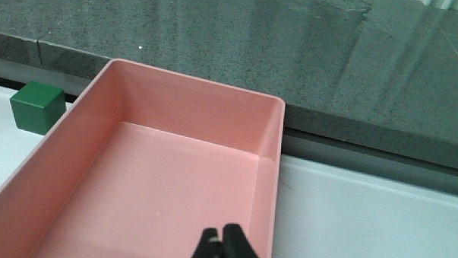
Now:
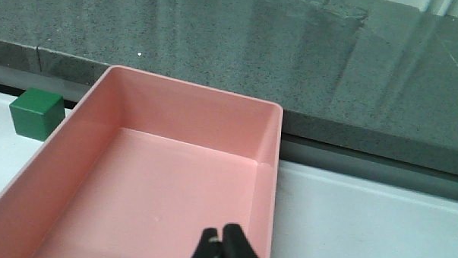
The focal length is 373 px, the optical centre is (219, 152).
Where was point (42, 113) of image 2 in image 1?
[42, 107]
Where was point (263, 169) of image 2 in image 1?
[264, 164]
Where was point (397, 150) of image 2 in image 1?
[400, 144]
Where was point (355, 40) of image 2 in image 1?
[358, 34]
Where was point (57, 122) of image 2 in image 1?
[57, 116]
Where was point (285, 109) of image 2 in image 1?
[288, 104]
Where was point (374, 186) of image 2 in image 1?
[376, 180]
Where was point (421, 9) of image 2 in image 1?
[425, 2]
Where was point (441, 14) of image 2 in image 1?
[445, 7]
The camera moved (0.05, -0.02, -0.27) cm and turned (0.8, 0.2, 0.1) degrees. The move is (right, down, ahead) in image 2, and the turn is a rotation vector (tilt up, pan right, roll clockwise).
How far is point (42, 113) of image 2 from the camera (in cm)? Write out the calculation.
Same point in image 1: (42, 107)
Lens distortion: small
Without the rotation = (42, 107) rotated by (-0.8, -0.2, -0.1) degrees = (41, 113)
Shift in x = 41 - 42 = -1 px, too small to triangulate
Depth ≈ 49.5 cm
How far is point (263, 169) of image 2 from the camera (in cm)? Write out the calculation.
Same point in image 1: (264, 164)
Lens distortion: small
Without the rotation = (264, 164) rotated by (-0.8, -0.2, -0.1) degrees = (263, 169)
Shift in x = 263 - 263 = 0 px, too small to triangulate
Depth ≈ 49.2 cm
